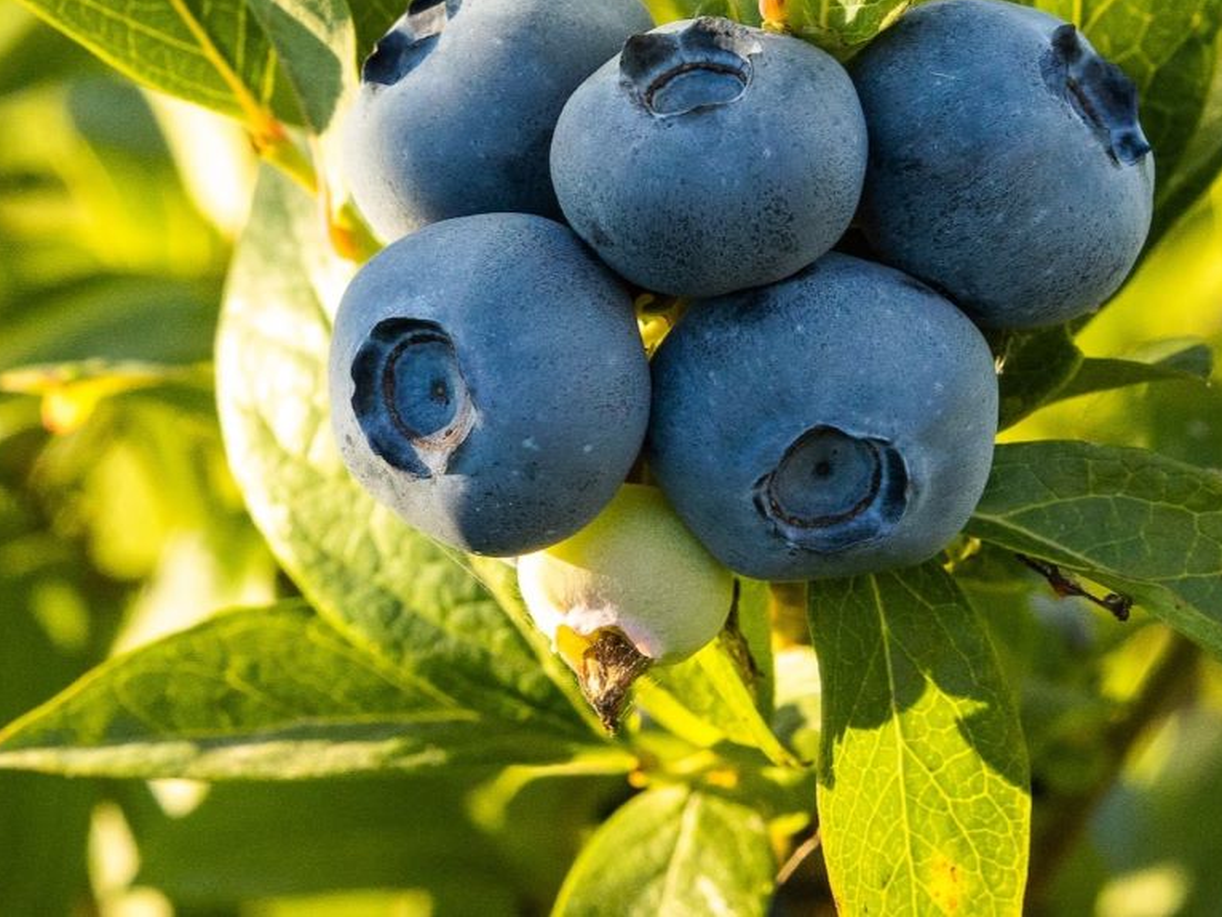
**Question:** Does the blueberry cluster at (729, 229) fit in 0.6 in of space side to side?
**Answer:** No

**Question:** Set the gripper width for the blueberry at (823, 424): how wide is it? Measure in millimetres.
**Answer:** 16 mm

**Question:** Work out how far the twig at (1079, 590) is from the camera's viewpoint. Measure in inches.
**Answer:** 5.7 in

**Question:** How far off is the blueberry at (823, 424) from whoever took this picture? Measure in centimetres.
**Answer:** 12.5 cm

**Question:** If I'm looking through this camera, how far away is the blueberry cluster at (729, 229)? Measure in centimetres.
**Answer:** 12.5 cm

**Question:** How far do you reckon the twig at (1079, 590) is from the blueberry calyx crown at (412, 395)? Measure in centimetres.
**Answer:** 4.0 cm

